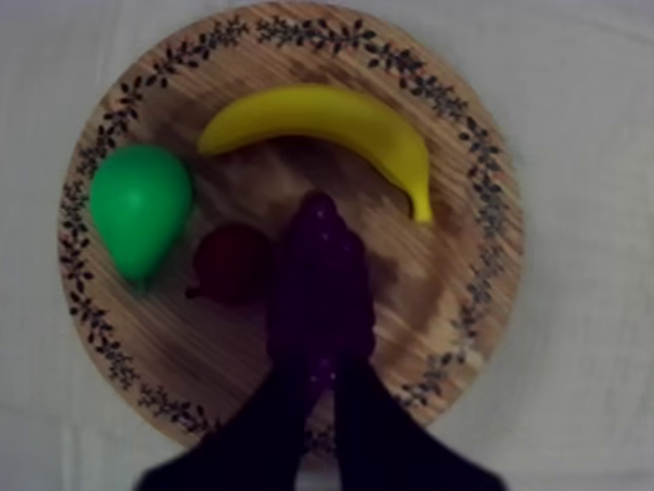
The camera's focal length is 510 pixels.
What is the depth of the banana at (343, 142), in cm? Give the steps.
Real size ≈ 12.1 cm
Edge pixels: (227, 107), (428, 169)
Size in the image = √((428 - 227)² + (169 - 107)²) = 210 px
Distance = focal length × real size / size in the image = 510 × 12.1 / 210 = 29.4 cm
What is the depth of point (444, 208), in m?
0.304
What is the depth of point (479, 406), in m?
0.319
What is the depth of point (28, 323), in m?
0.320
